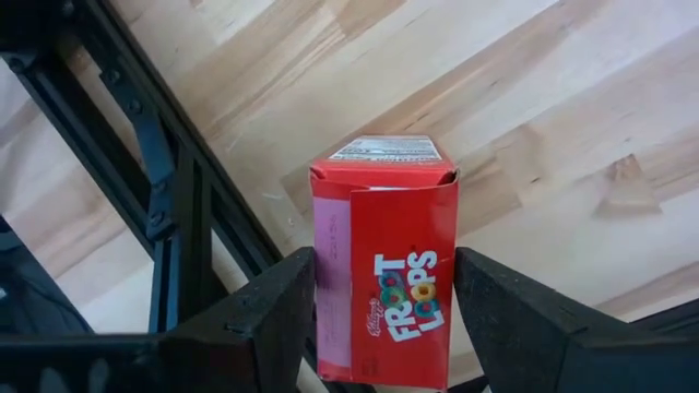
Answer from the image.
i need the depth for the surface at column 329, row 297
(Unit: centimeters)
Approximately 10.9 cm

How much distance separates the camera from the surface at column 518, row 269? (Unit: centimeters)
Approximately 22.5 cm

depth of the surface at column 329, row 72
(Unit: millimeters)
Approximately 210 mm

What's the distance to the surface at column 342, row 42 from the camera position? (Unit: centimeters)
Approximately 20.4 cm

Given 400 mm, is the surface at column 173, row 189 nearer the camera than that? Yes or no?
Yes

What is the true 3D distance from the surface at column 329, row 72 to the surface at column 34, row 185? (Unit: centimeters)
Approximately 24.7 cm

